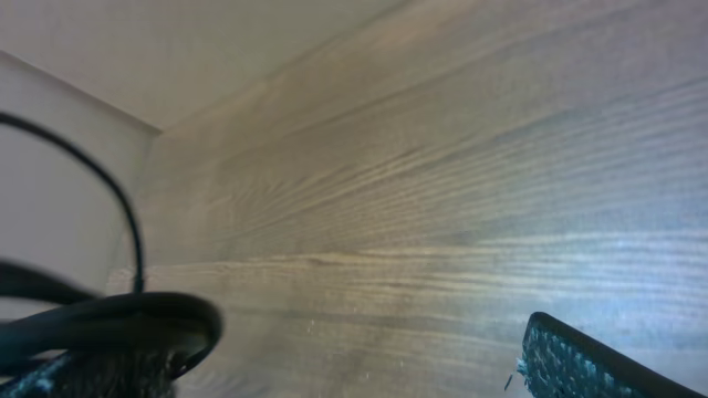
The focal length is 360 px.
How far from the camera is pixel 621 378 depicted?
62 millimetres

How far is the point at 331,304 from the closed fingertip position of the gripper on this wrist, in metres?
0.346

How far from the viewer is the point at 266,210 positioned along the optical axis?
569 mm

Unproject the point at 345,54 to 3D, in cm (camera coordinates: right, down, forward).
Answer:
(-0.9, -23.0, 57.9)

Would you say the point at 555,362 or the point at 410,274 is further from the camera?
the point at 410,274

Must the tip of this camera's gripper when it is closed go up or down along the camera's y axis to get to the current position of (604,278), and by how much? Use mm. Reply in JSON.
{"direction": "down", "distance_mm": 27}

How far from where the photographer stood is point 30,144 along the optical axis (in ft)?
2.556

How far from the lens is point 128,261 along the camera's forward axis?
827 mm

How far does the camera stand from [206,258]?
629 millimetres

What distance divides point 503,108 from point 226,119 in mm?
583

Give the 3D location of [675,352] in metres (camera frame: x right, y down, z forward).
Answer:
(0.216, 0.103, 0.237)

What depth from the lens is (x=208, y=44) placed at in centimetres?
65.5

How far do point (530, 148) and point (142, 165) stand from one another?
0.966m

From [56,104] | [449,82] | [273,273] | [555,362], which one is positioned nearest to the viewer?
[555,362]

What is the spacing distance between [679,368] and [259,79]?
0.725 metres

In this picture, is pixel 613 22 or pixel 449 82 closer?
pixel 613 22

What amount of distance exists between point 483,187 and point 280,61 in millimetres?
481

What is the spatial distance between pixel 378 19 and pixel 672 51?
0.376 metres

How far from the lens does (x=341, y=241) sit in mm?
450

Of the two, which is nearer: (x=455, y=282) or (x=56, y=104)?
(x=455, y=282)

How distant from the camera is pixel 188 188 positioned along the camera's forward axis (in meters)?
0.763

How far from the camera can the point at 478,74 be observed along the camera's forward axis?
407mm

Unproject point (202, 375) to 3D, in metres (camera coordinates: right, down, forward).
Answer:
(-0.220, 0.265, 0.530)

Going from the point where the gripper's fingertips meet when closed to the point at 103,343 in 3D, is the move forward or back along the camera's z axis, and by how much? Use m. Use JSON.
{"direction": "back", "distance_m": 0.022}

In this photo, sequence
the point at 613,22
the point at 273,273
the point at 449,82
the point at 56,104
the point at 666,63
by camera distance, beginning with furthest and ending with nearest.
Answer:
the point at 56,104
the point at 273,273
the point at 449,82
the point at 613,22
the point at 666,63

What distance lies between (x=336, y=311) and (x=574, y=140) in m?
0.301

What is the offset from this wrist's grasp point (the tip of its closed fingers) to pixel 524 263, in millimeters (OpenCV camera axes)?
(152, 23, 217)
